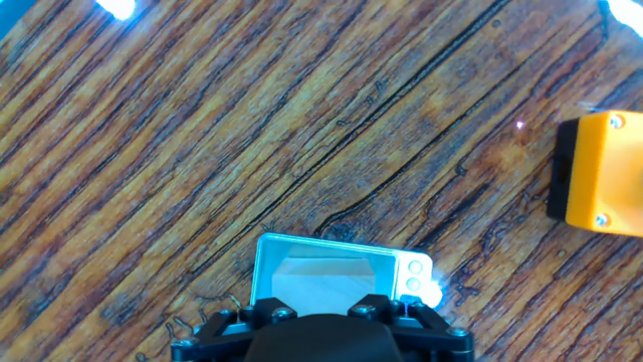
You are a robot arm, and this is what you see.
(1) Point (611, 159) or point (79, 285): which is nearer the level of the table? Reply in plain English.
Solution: Point (79, 285) is lower.
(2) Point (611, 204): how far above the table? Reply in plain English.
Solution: It's 2.4 inches up.
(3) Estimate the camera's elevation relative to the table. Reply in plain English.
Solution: The camera is at 12.9 inches.
